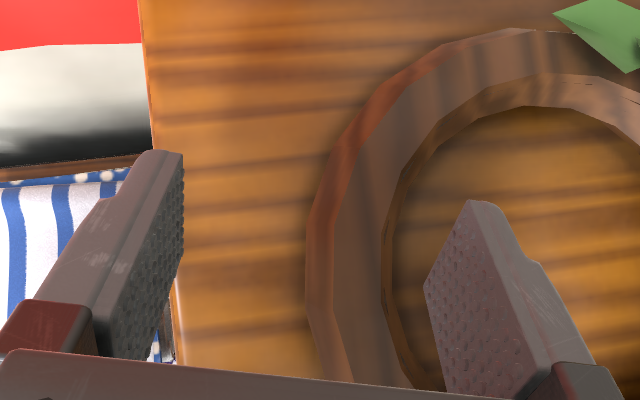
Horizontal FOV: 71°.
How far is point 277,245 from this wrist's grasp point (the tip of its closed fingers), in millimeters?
57

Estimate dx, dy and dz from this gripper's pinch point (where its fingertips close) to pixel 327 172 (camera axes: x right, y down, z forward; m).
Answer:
(0.004, -0.019, 0.040)

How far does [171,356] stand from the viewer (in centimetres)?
52.8

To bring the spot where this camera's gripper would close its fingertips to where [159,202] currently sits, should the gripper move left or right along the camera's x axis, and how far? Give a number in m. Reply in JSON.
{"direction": "left", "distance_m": 0.035}

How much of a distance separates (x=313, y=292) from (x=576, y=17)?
0.146 meters

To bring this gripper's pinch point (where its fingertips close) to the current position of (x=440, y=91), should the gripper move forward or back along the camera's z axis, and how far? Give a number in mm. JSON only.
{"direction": "forward", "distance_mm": 35}

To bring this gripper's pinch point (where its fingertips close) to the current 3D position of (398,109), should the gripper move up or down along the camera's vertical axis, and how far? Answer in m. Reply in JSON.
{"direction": "up", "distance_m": 0.041}

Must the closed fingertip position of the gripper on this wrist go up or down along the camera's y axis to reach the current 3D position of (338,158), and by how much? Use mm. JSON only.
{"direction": "up", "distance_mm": 24}

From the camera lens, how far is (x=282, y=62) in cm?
19.3

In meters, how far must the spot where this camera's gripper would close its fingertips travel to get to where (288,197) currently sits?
0.058

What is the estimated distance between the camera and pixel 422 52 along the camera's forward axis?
20.1 cm

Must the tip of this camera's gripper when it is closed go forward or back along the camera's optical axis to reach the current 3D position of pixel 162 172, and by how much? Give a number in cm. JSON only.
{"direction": "back", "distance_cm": 2.4}

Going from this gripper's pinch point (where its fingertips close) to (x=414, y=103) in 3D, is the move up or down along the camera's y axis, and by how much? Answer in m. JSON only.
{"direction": "up", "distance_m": 0.044}

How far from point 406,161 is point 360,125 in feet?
0.075

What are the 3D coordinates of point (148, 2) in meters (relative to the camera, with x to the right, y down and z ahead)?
(-0.072, -0.083, 0.188)

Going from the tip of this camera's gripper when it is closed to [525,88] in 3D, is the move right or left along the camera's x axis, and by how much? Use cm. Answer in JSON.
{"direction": "right", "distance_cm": 8.2}

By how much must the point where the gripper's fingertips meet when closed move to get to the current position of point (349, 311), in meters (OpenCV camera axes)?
(0.011, 0.030, 0.023)

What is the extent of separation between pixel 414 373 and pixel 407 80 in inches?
4.26

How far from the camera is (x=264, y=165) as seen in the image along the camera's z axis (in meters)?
0.187

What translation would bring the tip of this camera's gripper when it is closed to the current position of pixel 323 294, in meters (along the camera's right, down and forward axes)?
(0.002, 0.025, 0.027)
